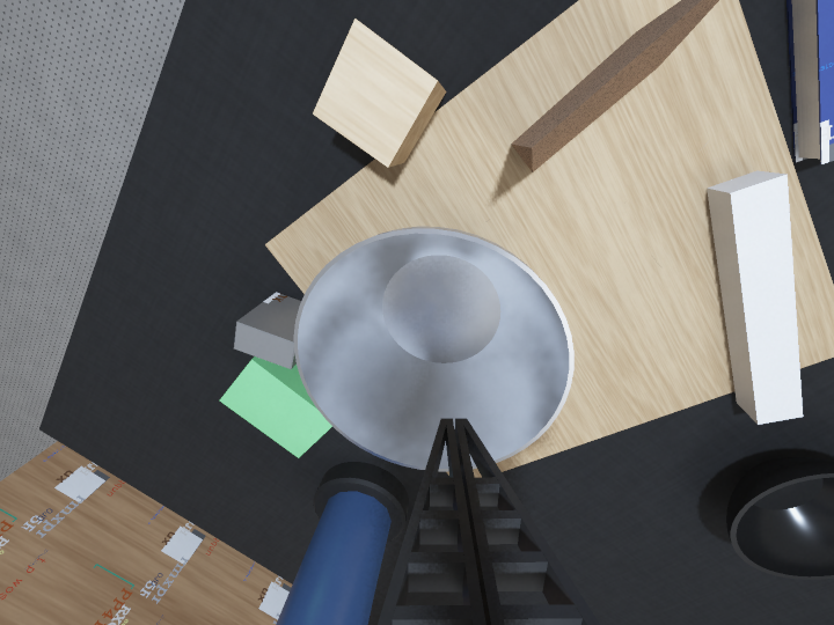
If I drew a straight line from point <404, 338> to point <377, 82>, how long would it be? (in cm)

16.7

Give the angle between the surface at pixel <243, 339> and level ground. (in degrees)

0

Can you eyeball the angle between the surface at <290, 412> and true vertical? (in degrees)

90

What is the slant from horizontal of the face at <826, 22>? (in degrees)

0

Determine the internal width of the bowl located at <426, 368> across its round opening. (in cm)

14.7

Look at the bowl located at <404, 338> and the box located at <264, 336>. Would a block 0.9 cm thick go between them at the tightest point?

Yes

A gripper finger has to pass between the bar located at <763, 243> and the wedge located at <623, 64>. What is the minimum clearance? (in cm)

7.1

